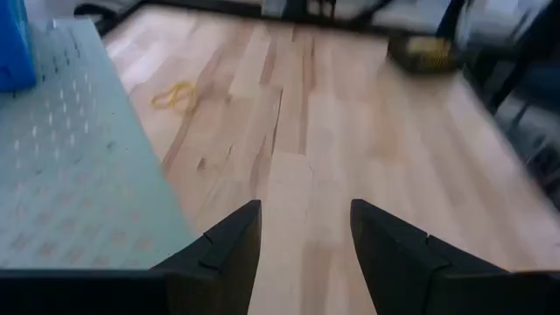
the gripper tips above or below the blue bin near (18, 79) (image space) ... Below.
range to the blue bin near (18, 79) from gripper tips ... 19 cm.
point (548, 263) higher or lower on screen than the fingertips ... Lower.
